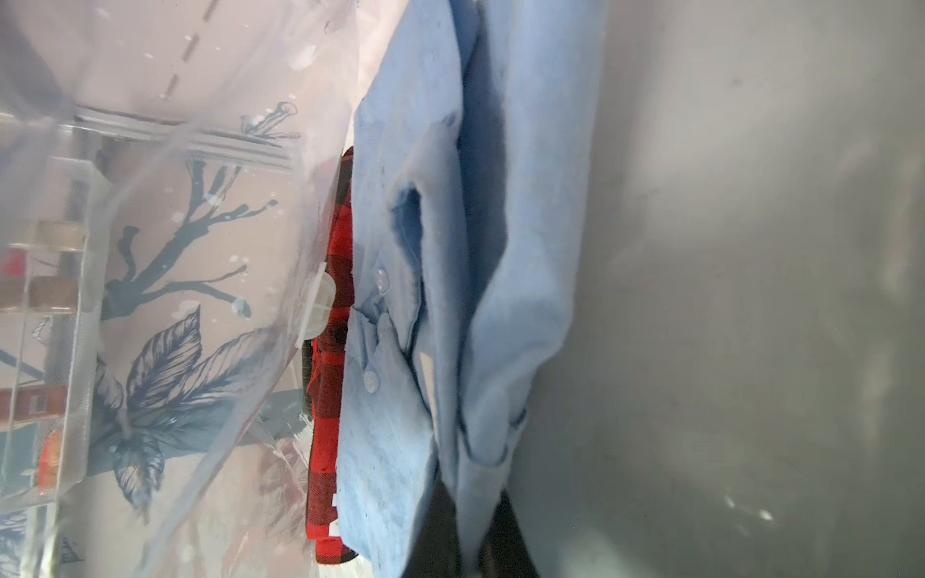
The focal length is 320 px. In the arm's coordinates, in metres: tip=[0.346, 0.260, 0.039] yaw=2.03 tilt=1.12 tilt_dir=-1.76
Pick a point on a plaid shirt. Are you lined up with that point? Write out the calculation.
Plaid shirt: at (325, 386)
Spot straight below the gripper: (536, 452)
Offset right in the image ≈ -0.178 m
Offset up in the image ≈ -0.003 m
Image right, in the arm's axes = (cos(yaw), sin(yaw)) = (cos(2.03), sin(2.03)) = (-0.443, 0.896)
Image up, in the arm's axes = (-sin(yaw), cos(yaw)) = (-0.896, -0.443)
Move = offset right × image right + offset up × image up = -0.178 × (-0.443, 0.896) + (-0.003) × (-0.896, -0.443) = (0.082, -0.158) m
Target = tip + move = (0.346, 0.260) + (0.082, -0.158) = (0.428, 0.102) m
Distance to move = √(0.082² + (-0.158)²) = 0.178 m
Lined up (within 0.02 m)? 0.178 ≥ 0.02, so no
